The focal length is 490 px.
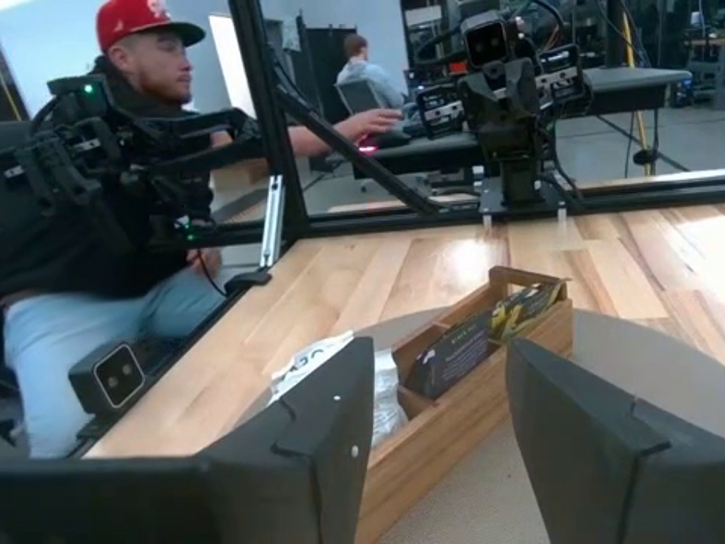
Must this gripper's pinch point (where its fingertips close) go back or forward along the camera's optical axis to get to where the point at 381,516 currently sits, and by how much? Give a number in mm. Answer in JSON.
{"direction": "forward", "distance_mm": 158}

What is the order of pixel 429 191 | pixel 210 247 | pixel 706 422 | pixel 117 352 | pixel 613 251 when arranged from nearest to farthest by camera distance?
pixel 706 422
pixel 117 352
pixel 613 251
pixel 210 247
pixel 429 191

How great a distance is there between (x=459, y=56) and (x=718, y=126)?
5675 millimetres

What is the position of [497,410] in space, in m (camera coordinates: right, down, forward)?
(0.093, 0.095, 0.330)

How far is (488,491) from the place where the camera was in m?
0.283

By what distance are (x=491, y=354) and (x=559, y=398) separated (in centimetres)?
25.8

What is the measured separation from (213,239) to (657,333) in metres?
0.698

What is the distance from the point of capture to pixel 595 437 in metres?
0.066

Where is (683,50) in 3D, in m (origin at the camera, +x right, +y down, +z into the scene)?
(3.093, -2.136, 4.480)

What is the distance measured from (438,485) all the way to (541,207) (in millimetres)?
505

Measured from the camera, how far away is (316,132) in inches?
29.22

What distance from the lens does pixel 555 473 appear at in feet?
0.260

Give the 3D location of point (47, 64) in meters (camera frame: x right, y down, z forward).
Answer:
(-2.665, -1.765, 4.347)

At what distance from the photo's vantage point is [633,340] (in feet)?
1.287

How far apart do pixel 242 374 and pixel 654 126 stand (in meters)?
1.270

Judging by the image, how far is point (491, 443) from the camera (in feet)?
1.044

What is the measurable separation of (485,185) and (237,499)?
33.13 inches

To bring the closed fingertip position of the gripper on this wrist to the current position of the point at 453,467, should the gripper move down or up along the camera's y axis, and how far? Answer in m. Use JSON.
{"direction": "down", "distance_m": 0.104}

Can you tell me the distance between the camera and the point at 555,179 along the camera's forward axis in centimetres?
72.2

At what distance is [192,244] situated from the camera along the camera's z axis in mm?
876

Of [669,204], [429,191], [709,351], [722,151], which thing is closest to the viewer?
[709,351]

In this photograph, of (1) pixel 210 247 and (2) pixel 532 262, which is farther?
(1) pixel 210 247

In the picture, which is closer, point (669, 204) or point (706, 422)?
point (706, 422)

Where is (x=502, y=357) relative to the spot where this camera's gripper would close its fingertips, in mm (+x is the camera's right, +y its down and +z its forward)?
(76, 39, 219)

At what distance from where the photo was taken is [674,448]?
0.058 m

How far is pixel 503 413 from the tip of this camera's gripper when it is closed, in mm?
256

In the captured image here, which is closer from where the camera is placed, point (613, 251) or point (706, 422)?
point (706, 422)
